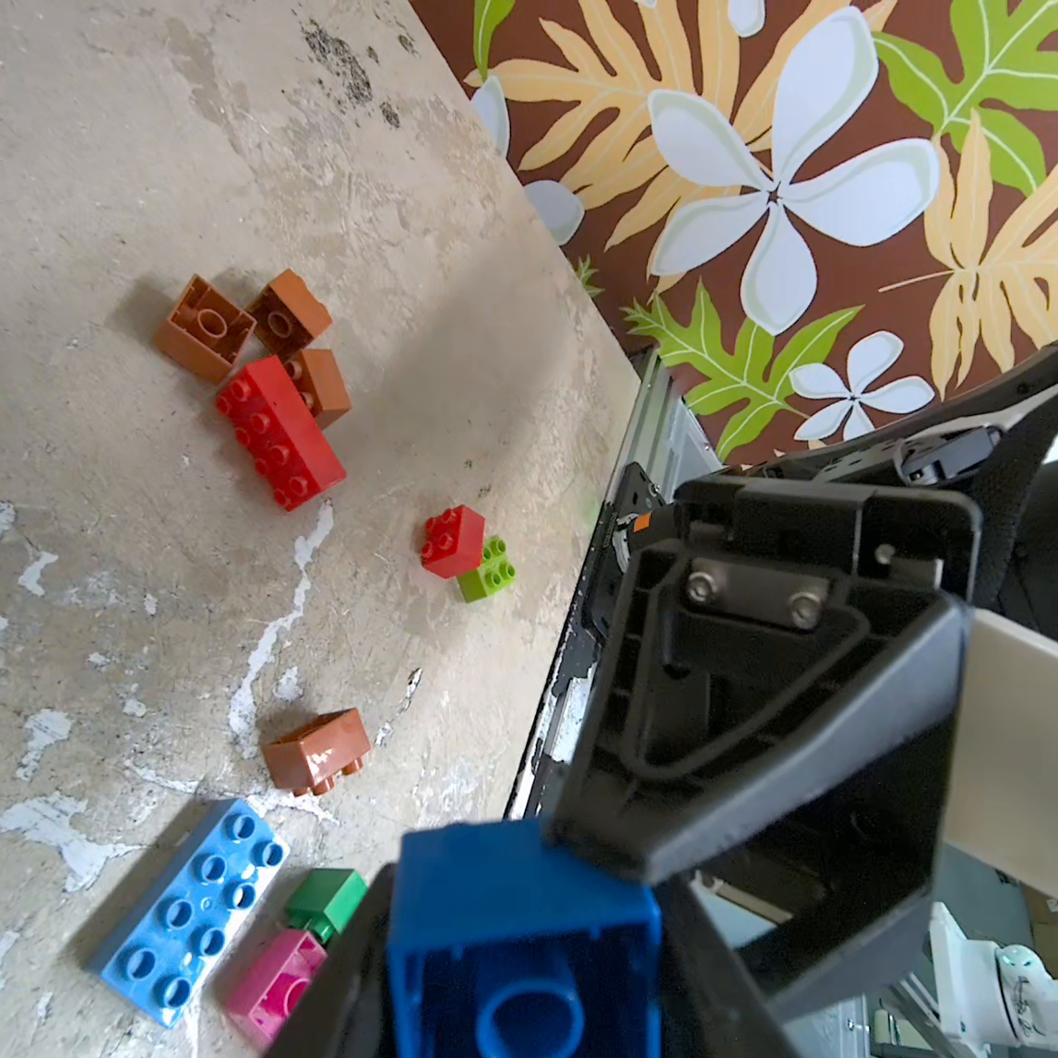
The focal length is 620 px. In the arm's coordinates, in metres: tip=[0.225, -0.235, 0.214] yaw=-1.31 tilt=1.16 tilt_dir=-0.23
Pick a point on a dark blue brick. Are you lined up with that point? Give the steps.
Dark blue brick: pixel (527, 957)
Going straight down, the gripper lands at: (107, 887)
Offset right in the image ≈ -0.015 m (measured parallel to the ground, though from here the point appears right of the landing spot)
Offset up in the image ≈ -0.006 m
Image right, in the arm's axes = (cos(yaw), sin(yaw)) = (cos(-1.31), sin(-1.31)) = (0.258, -0.966)
Image up, in the arm's axes = (-sin(yaw), cos(yaw)) = (0.966, 0.258)
Move = offset right · image right + offset up · image up = -0.015 · (0.258, -0.966) + (-0.006) · (0.966, 0.258) = (-0.010, 0.013) m
New position = tip + move = (0.225, -0.235) + (-0.010, 0.013) = (0.215, -0.222) m
Distance to move = √((-0.010)² + 0.013²) = 0.016 m
Lined up (within 0.02 m)? 0.016 < 0.02, so yes
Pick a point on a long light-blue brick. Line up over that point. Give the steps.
Long light-blue brick: pixel (191, 912)
Going straight down, the gripper lands at: (107, 887)
Offset right in the image ≈ 0.022 m
Offset up in the image ≈ -0.008 m
Image right, in the arm's axes = (cos(yaw), sin(yaw)) = (cos(-1.31), sin(-1.31)) = (0.258, -0.966)
Image up, in the arm's axes = (-sin(yaw), cos(yaw)) = (0.966, 0.258)
Move = offset right · image right + offset up · image up = 0.022 · (0.258, -0.966) + (-0.008) · (0.966, 0.258) = (-0.002, -0.023) m
New position = tip + move = (0.225, -0.235) + (-0.002, -0.023) = (0.223, -0.258) m
Distance to move = √((-0.002)² + (-0.023)²) = 0.023 m
Lined up before moving (within 0.02 m)? 0.023 ≥ 0.02, so no
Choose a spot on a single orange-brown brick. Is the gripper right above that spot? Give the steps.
Single orange-brown brick: pixel (319, 754)
Going straight down, the gripper lands at: (107, 887)
Offset right in the image ≈ 0.058 m
Offset up in the image ≈ 0.047 m
Image right, in the arm's axes = (cos(yaw), sin(yaw)) = (cos(-1.31), sin(-1.31)) = (0.258, -0.966)
Image up, in the arm's axes = (-sin(yaw), cos(yaw)) = (0.966, 0.258)
Move = offset right · image right + offset up · image up = 0.058 · (0.258, -0.966) + 0.047 · (0.966, 0.258) = (0.060, -0.044) m
New position = tip + move = (0.225, -0.235) + (0.060, -0.044) = (0.285, -0.279) m
Distance to move = √(0.060² + (-0.044)²) = 0.074 m
Lined up (within 0.02 m)? 0.074 ≥ 0.02, so no
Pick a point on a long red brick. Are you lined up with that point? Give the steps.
Long red brick: pixel (281, 447)
Going straight down, the gripper lands at: (107, 887)
Offset right in the image ≈ 0.017 m
Offset up in the image ≈ 0.172 m
Image right, in the arm's axes = (cos(yaw), sin(yaw)) = (cos(-1.31), sin(-1.31)) = (0.258, -0.966)
Image up, in the arm's axes = (-sin(yaw), cos(yaw)) = (0.966, 0.258)
Move = offset right · image right + offset up · image up = 0.017 · (0.258, -0.966) + 0.172 · (0.966, 0.258) = (0.171, 0.028) m
New position = tip + move = (0.225, -0.235) + (0.171, 0.028) = (0.396, -0.207) m
Distance to move = √(0.171² + 0.028²) = 0.173 m
Lined up (within 0.02 m)? 0.173 ≥ 0.02, so no
